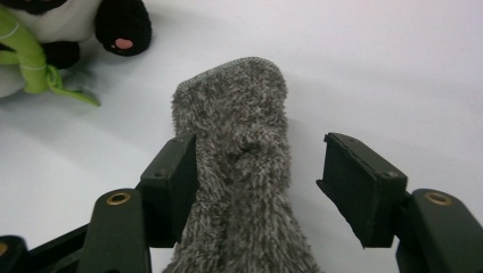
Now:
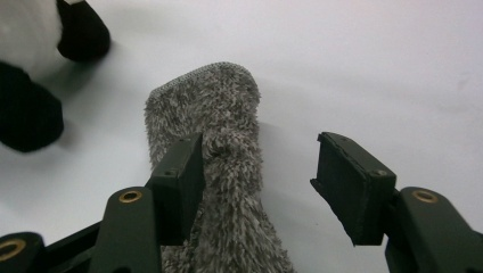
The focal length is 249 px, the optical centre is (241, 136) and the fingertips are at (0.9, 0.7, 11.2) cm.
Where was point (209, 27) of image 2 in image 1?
[240, 22]
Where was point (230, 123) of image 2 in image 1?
[260, 119]
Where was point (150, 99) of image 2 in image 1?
[178, 92]
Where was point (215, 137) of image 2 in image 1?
[246, 132]
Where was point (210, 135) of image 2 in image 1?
[240, 131]
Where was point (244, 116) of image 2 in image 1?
[274, 113]
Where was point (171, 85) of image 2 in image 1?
[199, 79]
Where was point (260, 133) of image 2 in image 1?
[288, 130]
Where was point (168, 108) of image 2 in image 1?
[195, 102]
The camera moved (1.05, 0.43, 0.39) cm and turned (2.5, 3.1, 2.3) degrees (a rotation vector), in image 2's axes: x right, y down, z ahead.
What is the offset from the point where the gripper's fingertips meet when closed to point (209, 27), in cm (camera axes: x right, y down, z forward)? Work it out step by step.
Match in image 1: (240, 22)
Lens distortion: small, but there's too little parallax to triangulate reliably
Estimated depth ≈ 23.8 cm
Right of the camera = (x - centre x) * depth / focal length = (209 - 241) * 23.8 / 249 = -3.1 cm
Down from the camera = (y - centre y) * depth / focal length = (27 - 136) * 23.8 / 249 = -10.4 cm
Offset = (right, down, depth) - fingertips = (-3.1, -10.4, 23.8) - (0.9, 0.7, 11.2) = (-4.0, -11.1, 12.6) cm
Would closing now pinch that exact spot? no
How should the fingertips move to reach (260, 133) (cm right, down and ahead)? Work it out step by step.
Match in image 1: (288, 130)
Lens distortion: small
With the camera's turn undone = (288, 130) rotated by (-2.5, -3.1, -2.3) degrees = (274, 139)
Parallax in x = 274 - 260 = 14 px
Pixels from centre = 274 - 241 = 33 px
Depth = (focal length * move right - pixels from centre * move ahead) / parallax = (249 * 1.05 - 33 * 0.39) / 14 = (261.45 - 12.87) / 14 = 248.58 / 14 = 17.8 cm
Right of the camera = (x - centre x) * depth / focal length = (260 - 241) * 17.8 / 249 = 1.4 cm
Down from the camera = (y - centre y) * depth / focal length = (133 - 136) * 17.8 / 249 = -0.2 cm
Offset = (right, down, depth) - fingertips = (1.4, -0.2, 17.8) - (0.9, 0.7, 11.2) = (0.5, -0.9, 6.6) cm
Would closing now pinch that exact spot? no
